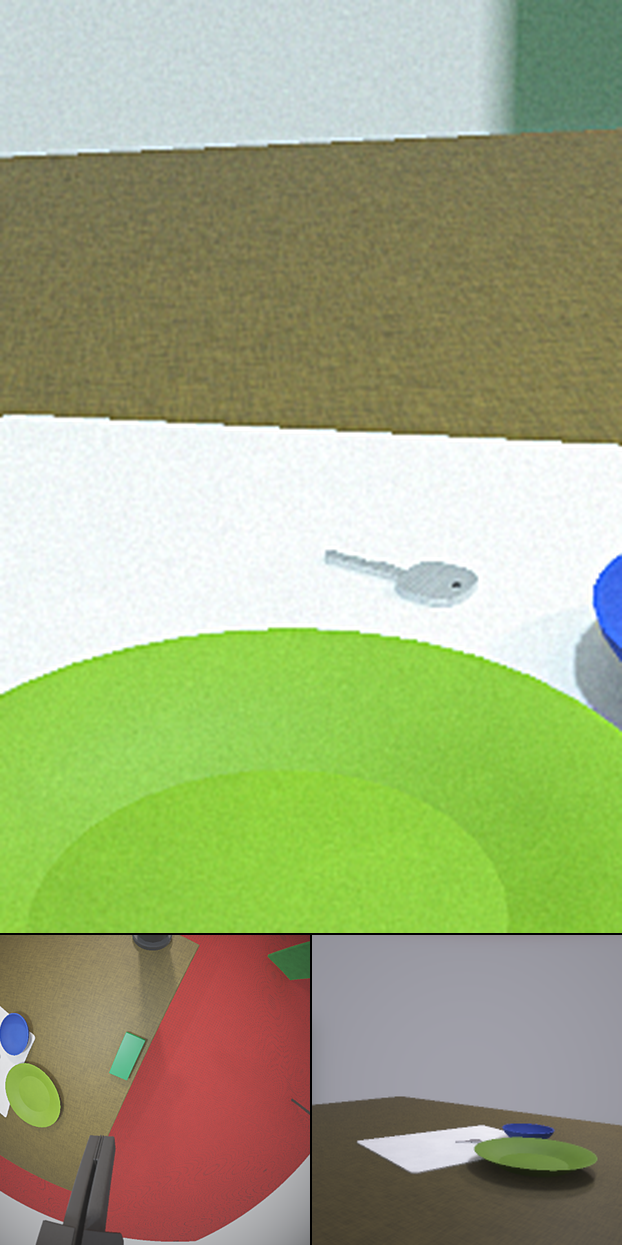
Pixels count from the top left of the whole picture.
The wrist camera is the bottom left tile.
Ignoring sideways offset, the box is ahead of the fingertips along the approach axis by 26 cm.
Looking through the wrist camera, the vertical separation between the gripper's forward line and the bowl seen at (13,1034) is 9 cm up.
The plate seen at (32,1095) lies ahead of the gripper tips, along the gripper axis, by 28 cm.
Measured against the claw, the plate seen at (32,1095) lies left.
